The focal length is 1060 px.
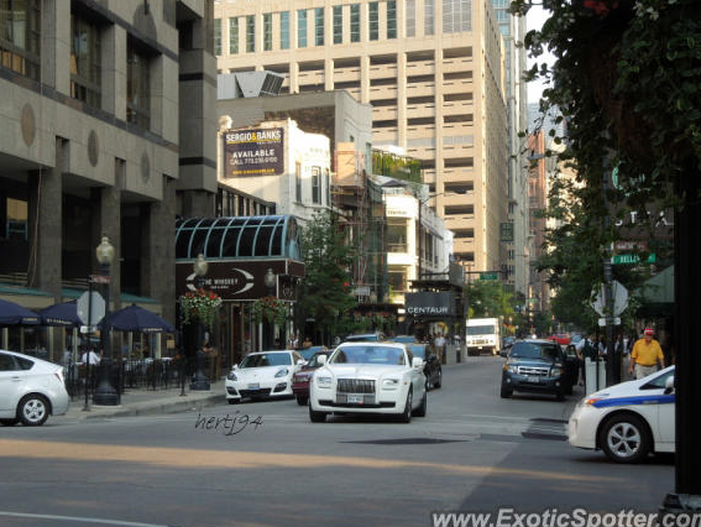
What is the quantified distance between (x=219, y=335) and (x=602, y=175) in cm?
4508

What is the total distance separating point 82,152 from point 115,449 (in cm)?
2678

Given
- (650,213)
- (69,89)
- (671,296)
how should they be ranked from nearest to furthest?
(650,213) < (671,296) < (69,89)

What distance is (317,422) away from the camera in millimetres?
20358

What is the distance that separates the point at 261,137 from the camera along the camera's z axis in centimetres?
6518

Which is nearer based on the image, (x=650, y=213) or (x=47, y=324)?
(x=650, y=213)

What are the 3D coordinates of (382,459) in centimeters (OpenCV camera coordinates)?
(41, 251, 1369)

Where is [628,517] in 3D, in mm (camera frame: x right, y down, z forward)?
(2449, 2237, 9430)

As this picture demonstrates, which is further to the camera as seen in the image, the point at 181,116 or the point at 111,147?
the point at 181,116

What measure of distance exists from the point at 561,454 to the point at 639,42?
1072cm

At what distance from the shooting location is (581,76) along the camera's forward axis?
585cm

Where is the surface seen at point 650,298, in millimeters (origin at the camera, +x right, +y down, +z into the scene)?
(7886, 925, 28088)

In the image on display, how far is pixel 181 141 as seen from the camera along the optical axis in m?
51.6

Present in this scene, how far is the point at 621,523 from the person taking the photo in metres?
9.15

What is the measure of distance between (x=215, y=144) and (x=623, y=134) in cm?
4827

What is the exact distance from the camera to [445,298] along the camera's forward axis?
64928 mm

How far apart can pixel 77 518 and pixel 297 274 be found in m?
40.5

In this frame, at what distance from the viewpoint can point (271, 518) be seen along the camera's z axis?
912 centimetres

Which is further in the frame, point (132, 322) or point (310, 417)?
point (132, 322)

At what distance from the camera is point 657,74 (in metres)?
5.21

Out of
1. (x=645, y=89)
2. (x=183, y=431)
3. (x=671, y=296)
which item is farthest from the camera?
(x=671, y=296)

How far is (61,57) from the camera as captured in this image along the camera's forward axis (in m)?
38.3

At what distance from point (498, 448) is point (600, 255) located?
31.2 ft
